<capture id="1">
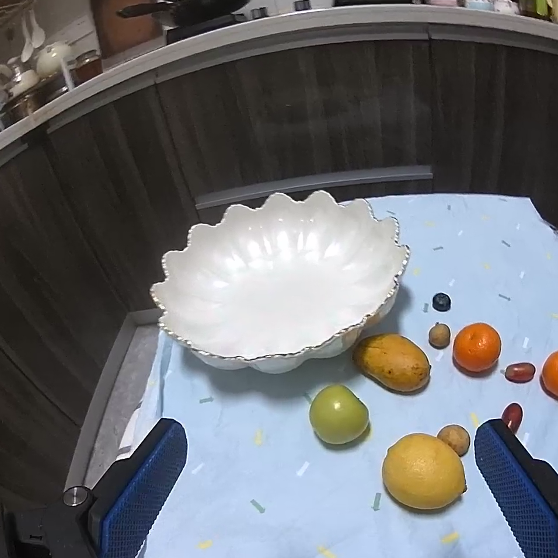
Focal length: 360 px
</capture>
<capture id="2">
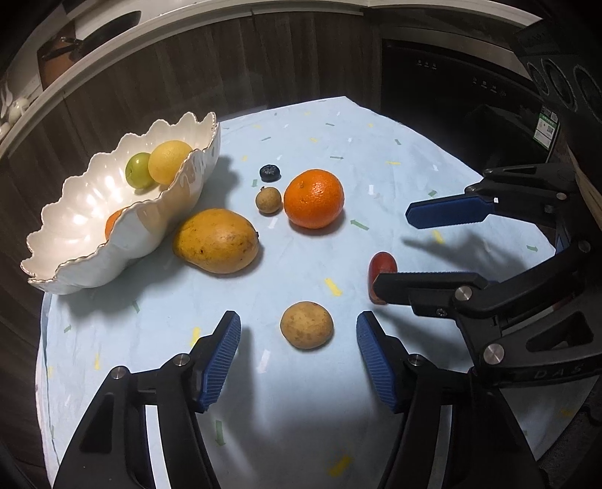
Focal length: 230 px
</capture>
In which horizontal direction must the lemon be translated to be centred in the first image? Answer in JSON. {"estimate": "left"}
